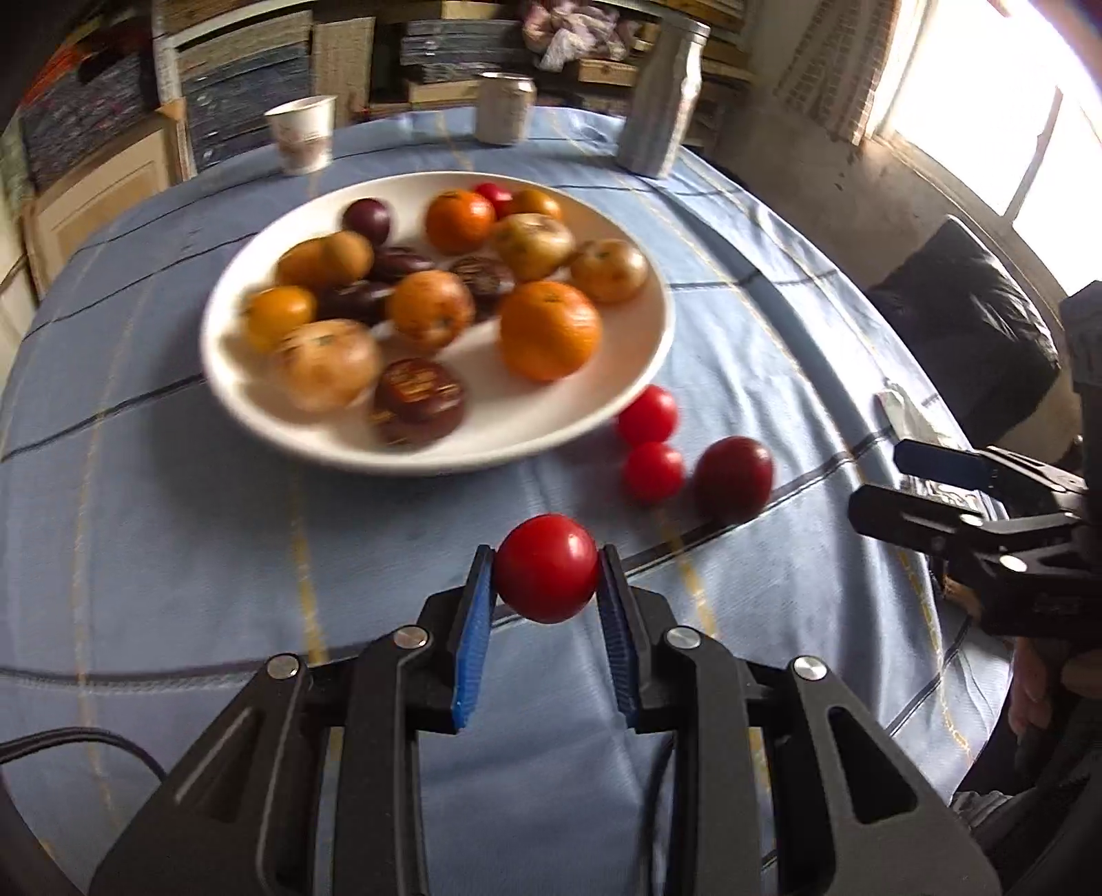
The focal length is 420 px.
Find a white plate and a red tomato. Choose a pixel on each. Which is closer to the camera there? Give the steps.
White plate: at (641, 358), depth ≈ 19.0 cm
Red tomato: at (547, 566), depth ≈ 10.6 cm
Compare the depths: 10.6 < 19.0
Answer: red tomato
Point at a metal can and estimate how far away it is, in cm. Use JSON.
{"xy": [504, 106], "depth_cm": 34.7}
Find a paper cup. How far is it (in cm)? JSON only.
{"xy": [302, 131], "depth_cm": 28.1}
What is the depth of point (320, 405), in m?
0.154
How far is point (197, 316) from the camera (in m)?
0.205
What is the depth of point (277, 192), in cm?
30.2
